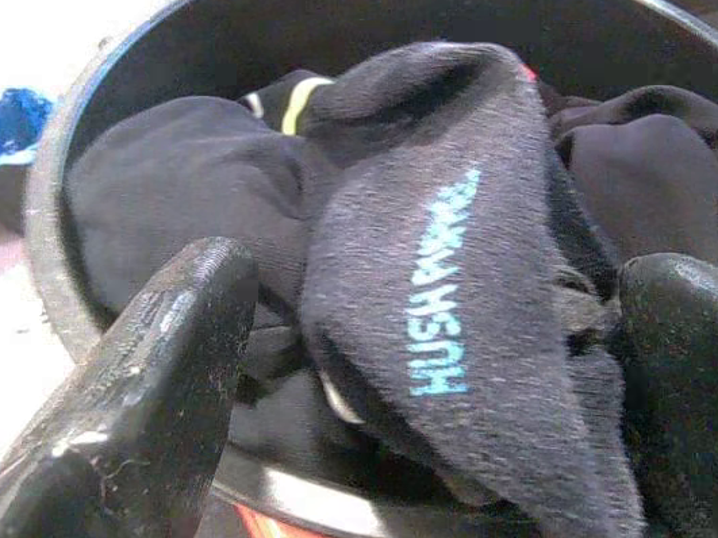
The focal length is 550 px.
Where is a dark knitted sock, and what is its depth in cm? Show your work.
Location: (434, 329)
Edges: (309, 343), (554, 283)
Size in pixels = sqrt((554 - 309)**2 + (343 - 283)**2) = 252 px
Actual size ~ 4.4 cm
Distance from the camera = focal length * actual size / size in pixels = 550 * 4.4 / 252 = 9.6 cm
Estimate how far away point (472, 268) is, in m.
0.10
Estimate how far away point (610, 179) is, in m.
0.18
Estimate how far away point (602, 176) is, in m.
0.18
